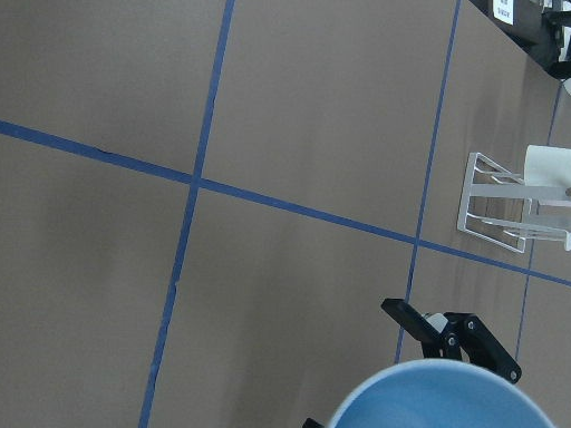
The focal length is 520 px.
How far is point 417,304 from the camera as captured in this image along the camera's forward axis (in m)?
0.79

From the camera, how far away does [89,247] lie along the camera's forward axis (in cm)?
44.8

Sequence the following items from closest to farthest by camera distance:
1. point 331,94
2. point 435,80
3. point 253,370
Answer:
1. point 253,370
2. point 331,94
3. point 435,80

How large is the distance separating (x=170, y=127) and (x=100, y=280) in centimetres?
15.5

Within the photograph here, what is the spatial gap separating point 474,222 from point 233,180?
51.0cm

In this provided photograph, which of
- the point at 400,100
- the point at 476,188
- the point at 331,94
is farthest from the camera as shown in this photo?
the point at 476,188

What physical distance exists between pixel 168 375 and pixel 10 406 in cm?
14.2

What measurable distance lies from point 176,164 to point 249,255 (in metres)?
0.13

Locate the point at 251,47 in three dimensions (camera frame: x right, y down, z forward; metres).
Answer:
(-0.036, -0.178, 0.550)

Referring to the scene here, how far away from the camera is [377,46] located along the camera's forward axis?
0.69m

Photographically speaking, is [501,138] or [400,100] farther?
[501,138]

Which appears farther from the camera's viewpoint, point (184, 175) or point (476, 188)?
point (476, 188)

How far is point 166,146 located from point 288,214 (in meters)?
0.17

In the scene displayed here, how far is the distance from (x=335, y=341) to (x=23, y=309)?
38.2 centimetres

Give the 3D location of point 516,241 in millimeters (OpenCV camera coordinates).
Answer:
(442, 52, 997)

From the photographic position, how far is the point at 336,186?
65.2cm

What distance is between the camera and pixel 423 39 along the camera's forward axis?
2.477ft

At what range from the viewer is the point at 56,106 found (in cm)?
42.2

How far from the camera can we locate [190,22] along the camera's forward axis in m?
0.50

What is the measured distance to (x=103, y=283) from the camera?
0.46 metres

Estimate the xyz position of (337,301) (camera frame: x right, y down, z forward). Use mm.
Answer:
(66, 112, 667)

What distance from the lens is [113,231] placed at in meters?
0.46

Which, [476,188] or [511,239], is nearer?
[476,188]
